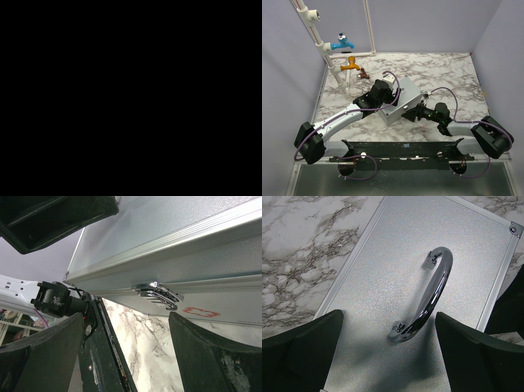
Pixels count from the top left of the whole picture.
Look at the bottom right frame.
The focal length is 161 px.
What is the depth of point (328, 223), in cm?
33.5
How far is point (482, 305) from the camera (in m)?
0.161
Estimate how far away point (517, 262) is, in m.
0.346
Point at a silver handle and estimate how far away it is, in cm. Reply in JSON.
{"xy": [432, 298], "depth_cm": 11.3}
